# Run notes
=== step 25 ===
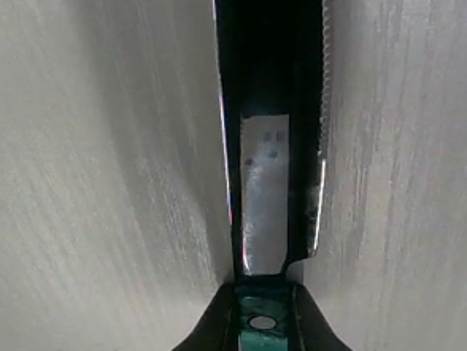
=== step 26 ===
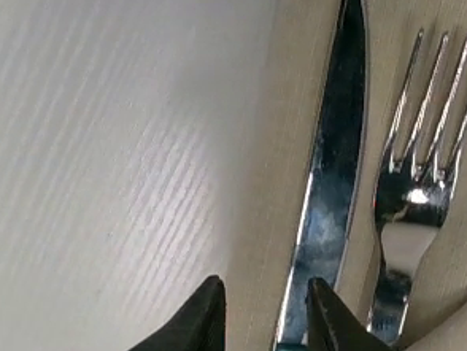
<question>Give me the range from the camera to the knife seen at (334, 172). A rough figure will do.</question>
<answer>19 cm</answer>
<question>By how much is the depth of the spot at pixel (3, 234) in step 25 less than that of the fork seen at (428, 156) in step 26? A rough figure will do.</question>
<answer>5 cm</answer>
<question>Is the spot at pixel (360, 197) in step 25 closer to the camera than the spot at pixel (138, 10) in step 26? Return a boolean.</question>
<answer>true</answer>
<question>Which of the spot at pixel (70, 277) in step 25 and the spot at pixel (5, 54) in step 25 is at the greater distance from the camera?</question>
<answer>the spot at pixel (70, 277) in step 25</answer>
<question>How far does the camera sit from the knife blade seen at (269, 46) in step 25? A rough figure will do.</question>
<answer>9 cm</answer>
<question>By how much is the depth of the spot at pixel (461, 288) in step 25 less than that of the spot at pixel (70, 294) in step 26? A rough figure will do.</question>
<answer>7 cm</answer>
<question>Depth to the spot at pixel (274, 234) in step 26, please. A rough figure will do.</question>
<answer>19 cm</answer>
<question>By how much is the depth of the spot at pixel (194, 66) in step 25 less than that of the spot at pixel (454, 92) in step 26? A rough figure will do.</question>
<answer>8 cm</answer>
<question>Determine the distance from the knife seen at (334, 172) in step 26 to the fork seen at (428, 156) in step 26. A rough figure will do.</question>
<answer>3 cm</answer>
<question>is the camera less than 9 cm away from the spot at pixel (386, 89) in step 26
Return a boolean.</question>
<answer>false</answer>
